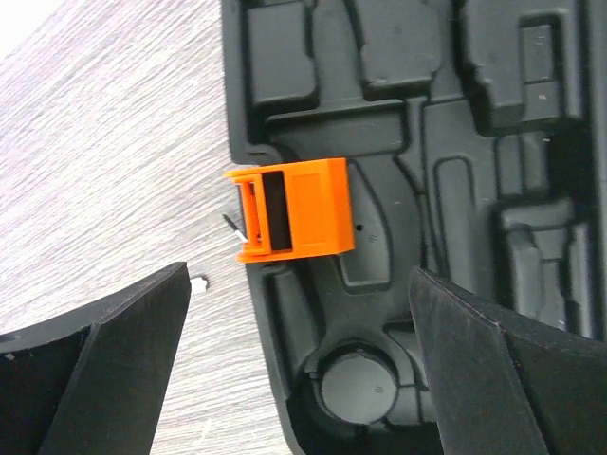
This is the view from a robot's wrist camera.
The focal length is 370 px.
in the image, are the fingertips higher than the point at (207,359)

yes

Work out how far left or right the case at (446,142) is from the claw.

6.4cm to the right

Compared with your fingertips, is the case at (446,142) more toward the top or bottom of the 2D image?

top

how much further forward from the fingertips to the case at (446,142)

5.1cm

